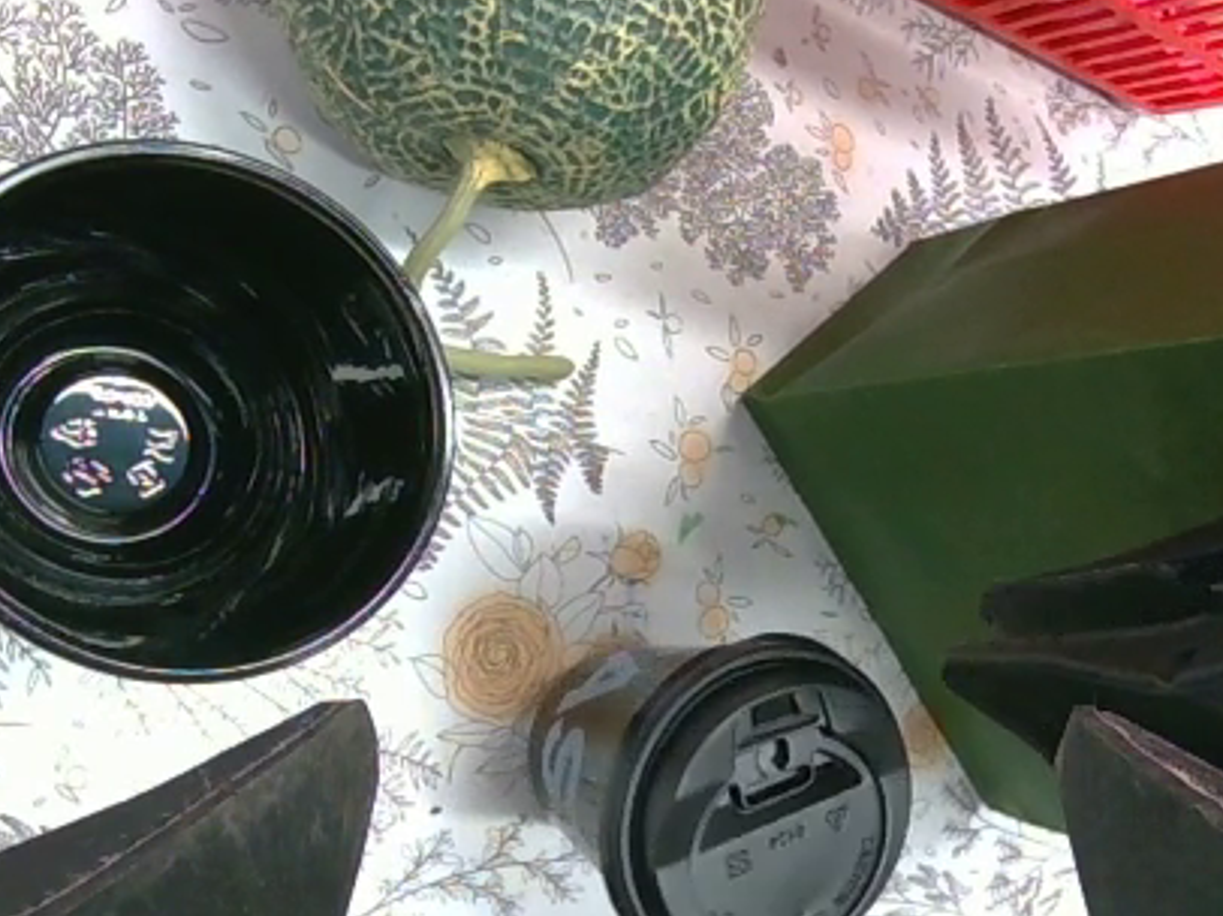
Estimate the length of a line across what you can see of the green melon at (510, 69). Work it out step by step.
Actual size ≈ 10.3 cm
Edges: (302, 69), (742, 69)
Size in pixels = 742 - 302 = 440 px
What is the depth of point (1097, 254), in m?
0.334
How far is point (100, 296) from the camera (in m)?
0.245
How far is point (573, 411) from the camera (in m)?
0.378
